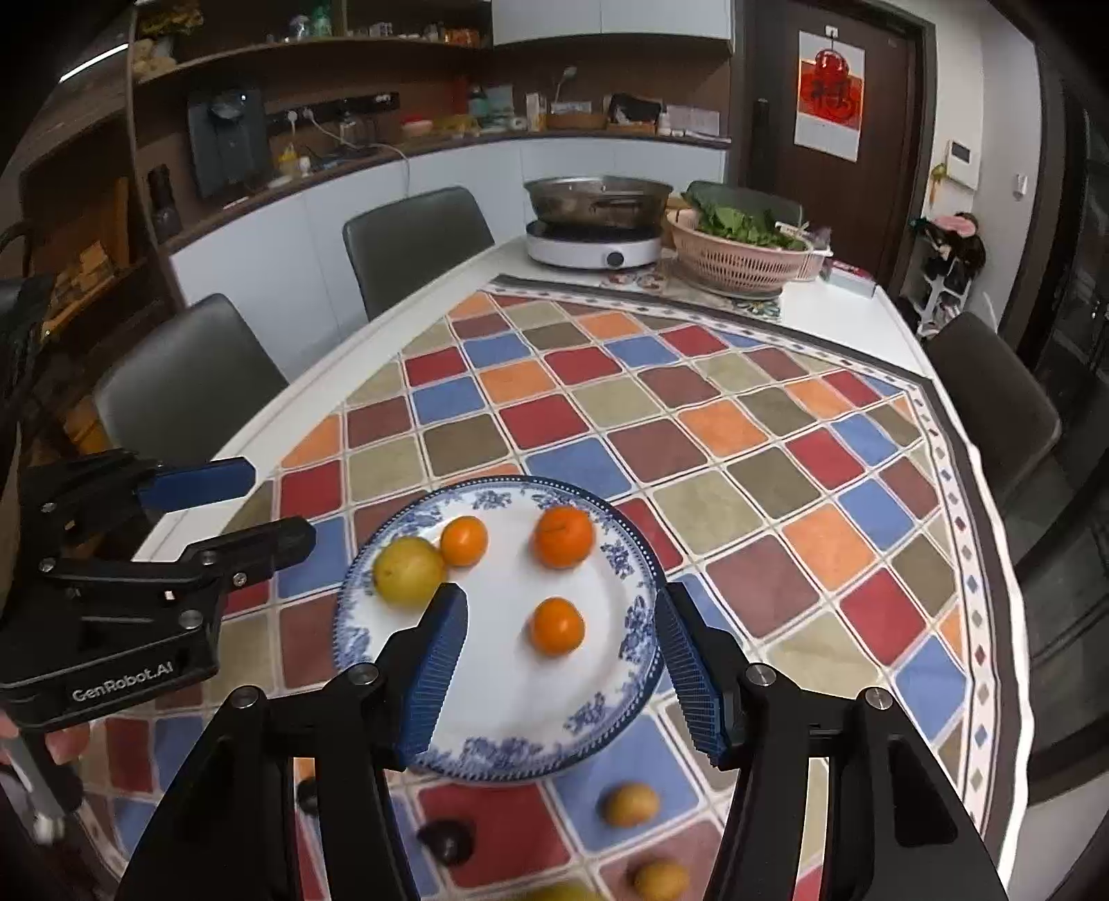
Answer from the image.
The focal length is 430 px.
the large orange at pixel column 560, row 539, width
[A] 0.09 meters
[B] 0.04 meters
[C] 0.02 meters
=> [B]
What's the camera's distance to the large orange at pixel column 560, row 539?
[A] 0.15 meters
[B] 0.27 meters
=> [B]
Looking at this photo, what's the depth of the blue-and-white plate?
[A] 0.22 meters
[B] 0.15 meters
=> [A]
Give me the range from the camera to the yellow-green fruit at pixel column 409, row 567.
[A] 1.31 meters
[B] 0.42 meters
[C] 0.74 meters
[D] 0.24 meters
=> [D]
